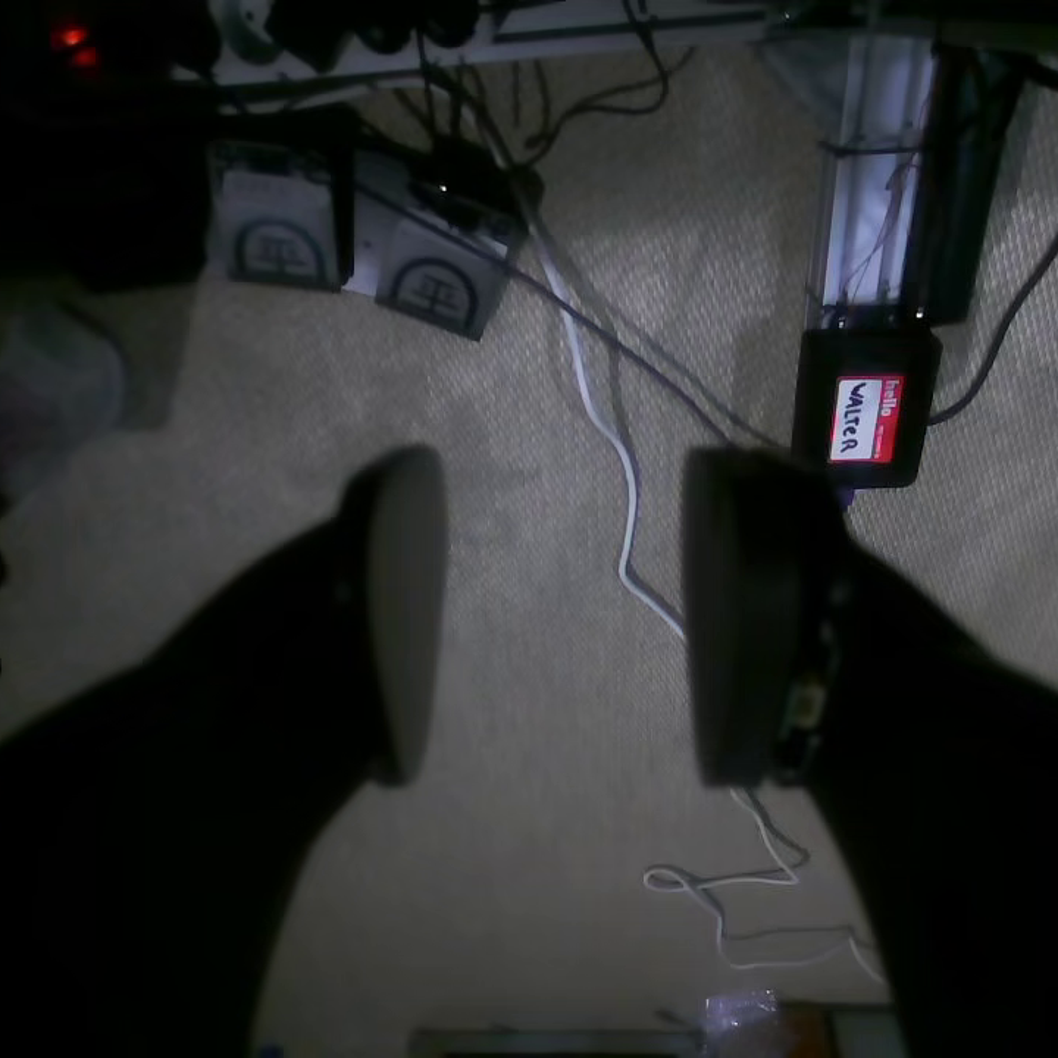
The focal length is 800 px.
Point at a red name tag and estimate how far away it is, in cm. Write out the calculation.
Position in the image: (869, 413)
Endpoints: (859, 464), (871, 375)
Size in pixels = √((871 - 859)² + (464 - 375)²) = 90 px
Actual size ≈ 6.8 cm
Depth = focal length · actual size / size in pixels = 800 · 6.8 / 90 = 60.4 cm
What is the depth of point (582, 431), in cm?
72.4
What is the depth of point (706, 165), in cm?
60.2
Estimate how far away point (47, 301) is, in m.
0.662
